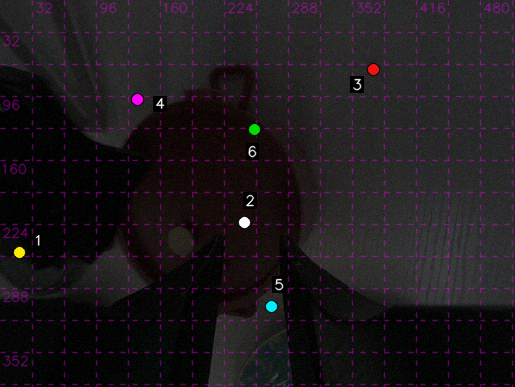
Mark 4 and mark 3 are 0.212 m apart.
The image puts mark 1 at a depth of 0.146 m.
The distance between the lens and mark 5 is 0.279 m.
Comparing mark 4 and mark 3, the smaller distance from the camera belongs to mark 3.
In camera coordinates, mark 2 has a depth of 0.211 m.
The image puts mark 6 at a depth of 0.193 m.
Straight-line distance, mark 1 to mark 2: 0.122 m.
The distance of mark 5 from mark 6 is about 0.163 m.
